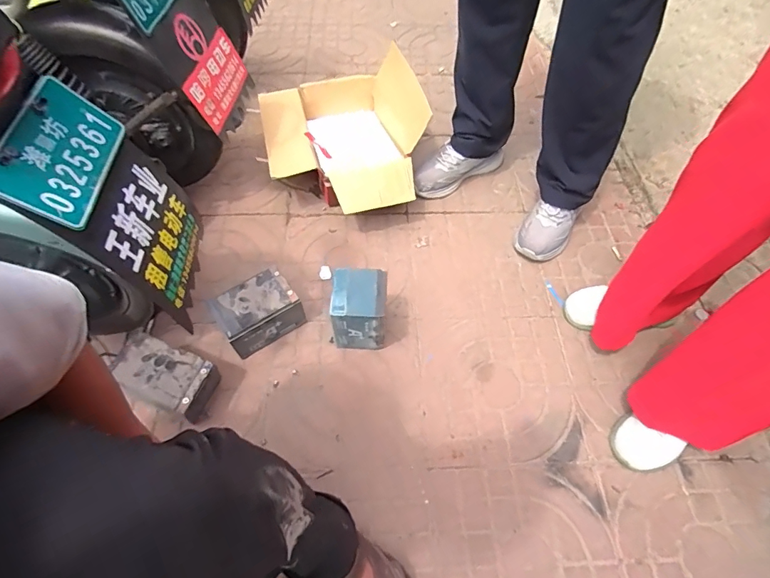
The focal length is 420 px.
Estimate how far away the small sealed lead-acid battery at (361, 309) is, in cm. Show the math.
Opposite edges: (358, 268), (358, 349)
Physical size ≈ 15.8 cm
Size in pixels = 349 − 268 = 81 px
Distance = focal length × physical size / size in pixels = 420 × 15.8 / 81 = 81.9 cm
